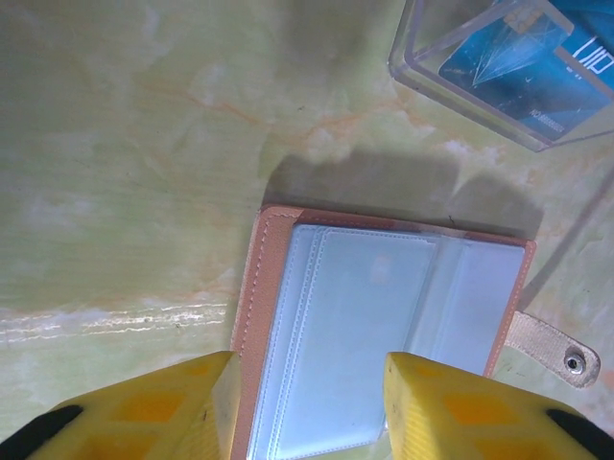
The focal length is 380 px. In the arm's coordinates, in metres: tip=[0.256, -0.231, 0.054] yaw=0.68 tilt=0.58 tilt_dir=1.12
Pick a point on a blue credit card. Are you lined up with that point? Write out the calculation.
Blue credit card: pixel (506, 64)
Where the gripper would land: (257, 293)
Offset right in the image: about 0.091 m
Offset up in the image: about 0.076 m
Image right, in the arm's axes = (cos(yaw), sin(yaw)) = (cos(0.68), sin(0.68)) = (0.778, 0.629)
Image up, in the arm's axes = (-sin(yaw), cos(yaw)) = (-0.629, 0.778)
Move = offset right * image right + offset up * image up = 0.091 * (0.778, 0.629) + 0.076 * (-0.629, 0.778) = (0.023, 0.116) m
Target = tip + move = (0.256, -0.231) + (0.023, 0.116) = (0.279, -0.115) m
Distance to move = sqrt(0.023^2 + 0.116^2) = 0.118 m
Lined up (within 0.02 m)? 0.118 >= 0.02, so no
